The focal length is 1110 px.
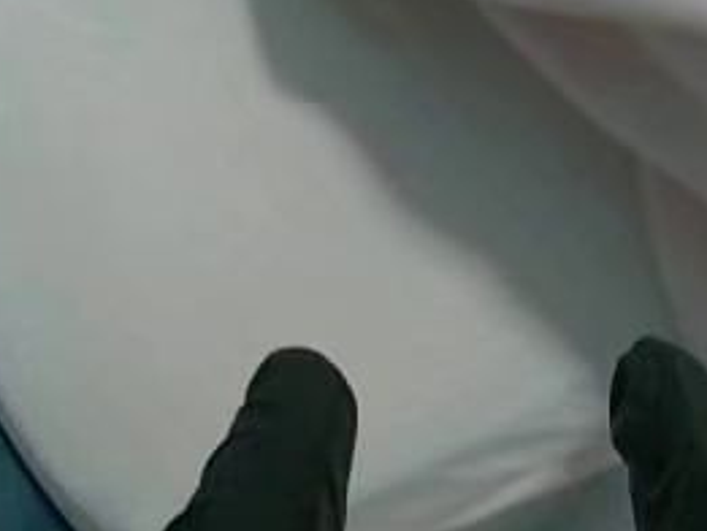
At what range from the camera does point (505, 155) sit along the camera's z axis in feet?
1.038

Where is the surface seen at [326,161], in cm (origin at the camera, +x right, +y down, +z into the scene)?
(-0.8, -3.1, 32.6)

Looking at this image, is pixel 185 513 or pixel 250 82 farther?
pixel 250 82

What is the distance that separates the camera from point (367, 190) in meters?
0.324

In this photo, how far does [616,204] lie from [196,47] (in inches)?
5.28

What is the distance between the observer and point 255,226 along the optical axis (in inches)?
12.97

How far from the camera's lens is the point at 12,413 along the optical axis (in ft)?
1.140

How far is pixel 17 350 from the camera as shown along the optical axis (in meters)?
0.343

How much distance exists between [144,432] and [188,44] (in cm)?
11.8

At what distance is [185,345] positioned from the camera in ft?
1.095

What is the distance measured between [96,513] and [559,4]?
0.204m

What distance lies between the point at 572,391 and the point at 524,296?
3.0cm

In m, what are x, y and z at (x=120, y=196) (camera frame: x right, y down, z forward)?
(-0.070, -0.021, 0.338)

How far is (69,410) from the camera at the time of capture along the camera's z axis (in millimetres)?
342

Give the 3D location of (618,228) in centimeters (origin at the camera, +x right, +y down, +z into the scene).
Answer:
(7.5, -1.0, 31.1)

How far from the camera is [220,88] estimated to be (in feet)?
1.097

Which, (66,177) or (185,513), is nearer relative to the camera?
(185,513)

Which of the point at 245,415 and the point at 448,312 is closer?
the point at 245,415

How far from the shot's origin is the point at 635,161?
1.000 feet

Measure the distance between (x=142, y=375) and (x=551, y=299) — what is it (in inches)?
4.87
